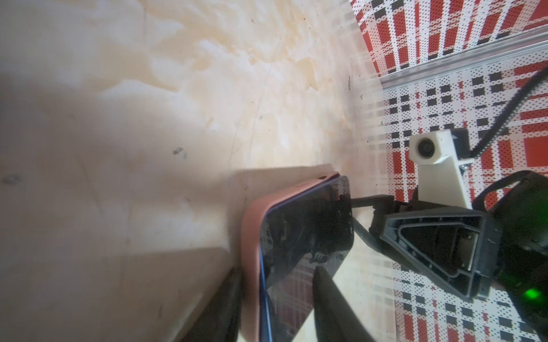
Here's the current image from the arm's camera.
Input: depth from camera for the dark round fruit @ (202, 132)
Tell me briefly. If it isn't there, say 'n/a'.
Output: n/a
Input: Calculate the distance from the spot at pixel (183, 161) to the spot at pixel (443, 324). Tell me briefly.
Output: Straight line: 0.793 meters.
Input: How much distance lies between the screen @ (302, 231) and the spot at pixel (246, 92), point to point? Tell me briefly. If it isn't there, say 'n/a'.
Output: The distance is about 0.086 meters.
Input: checking depth order, the spot at pixel (378, 167) or the pink phone case @ (252, 236) nearer the camera? Tell me briefly. If it isn't there, say 'n/a'.
Output: That would be the pink phone case @ (252, 236).
